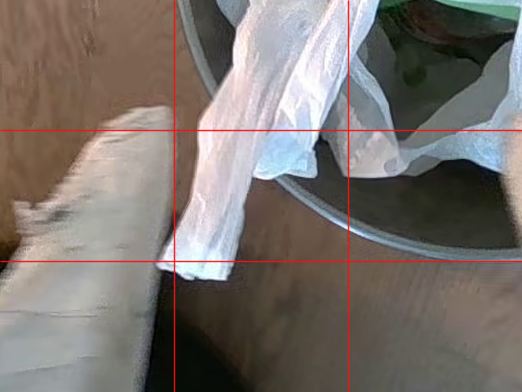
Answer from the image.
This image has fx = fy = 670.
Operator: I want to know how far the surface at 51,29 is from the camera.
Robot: Around 25.2in
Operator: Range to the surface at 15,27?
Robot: Around 25.8in
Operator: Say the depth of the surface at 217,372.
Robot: Around 26.8in
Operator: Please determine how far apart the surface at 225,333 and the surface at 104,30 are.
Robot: Around 12.8in
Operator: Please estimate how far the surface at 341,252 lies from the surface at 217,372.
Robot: Around 7.2in
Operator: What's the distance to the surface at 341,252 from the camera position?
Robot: Around 24.3in
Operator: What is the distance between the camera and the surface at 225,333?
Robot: Around 27.8in
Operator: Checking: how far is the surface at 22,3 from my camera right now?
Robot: Around 25.3in
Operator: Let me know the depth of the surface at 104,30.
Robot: Around 24.4in
